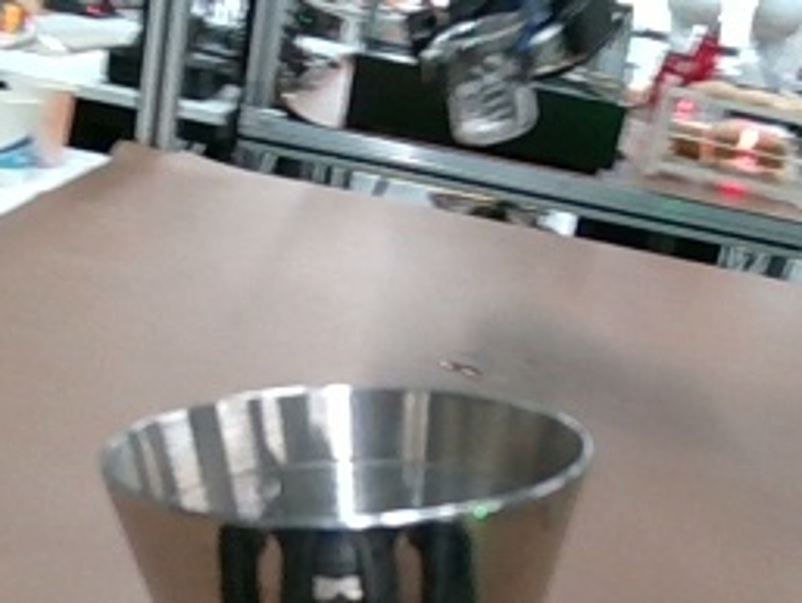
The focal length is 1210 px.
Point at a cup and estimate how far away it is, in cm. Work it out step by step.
Pixel: (4, 120)
Opposite edges: (3, 92), (3, 182)
Size in pixels = 182 - 92 = 90 px
Actual size ~ 8.6 cm
Distance from the camera = focal length * actual size / size in pixels = 1210 * 8.6 / 90 = 115.6 cm
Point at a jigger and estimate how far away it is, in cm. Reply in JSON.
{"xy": [344, 545], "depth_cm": 10.3}
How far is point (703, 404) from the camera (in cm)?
93.3
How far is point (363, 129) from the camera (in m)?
2.038
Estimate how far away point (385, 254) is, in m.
1.199
